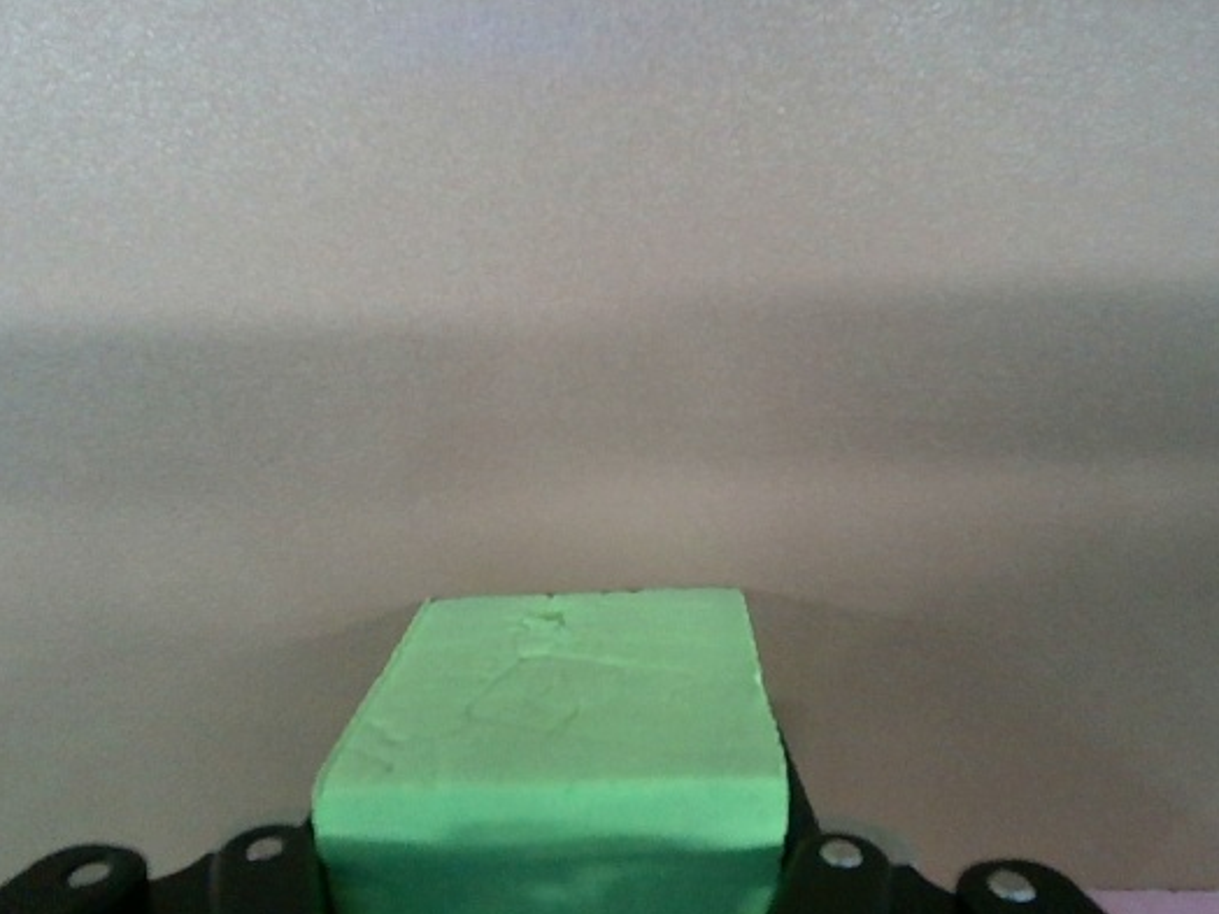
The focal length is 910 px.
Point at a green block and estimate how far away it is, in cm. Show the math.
Pixel: (552, 791)
Opposite edges: (314, 809), (786, 791)
Apparent span = sqrt((786 - 314)**2 + (809 - 791)**2) = 472 px
True span ~ 5.7 cm
Depth = focal length * true span / apparent span = 910 * 5.7 / 472 = 11.0 cm
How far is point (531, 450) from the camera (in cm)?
15.6
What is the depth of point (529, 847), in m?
0.108
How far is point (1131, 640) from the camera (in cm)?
16.7
